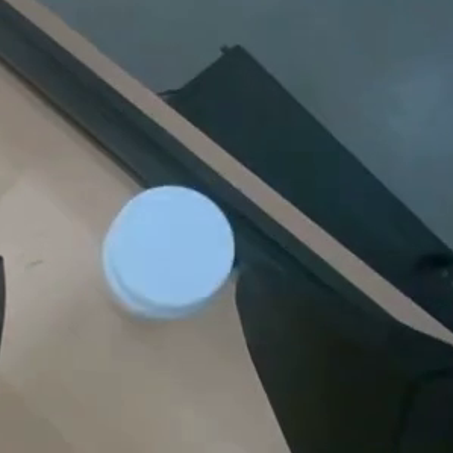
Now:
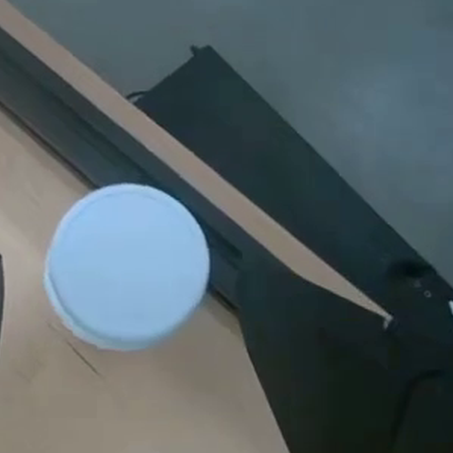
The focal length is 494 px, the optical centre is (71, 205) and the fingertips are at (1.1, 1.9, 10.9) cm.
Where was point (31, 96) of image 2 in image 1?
[79, 97]
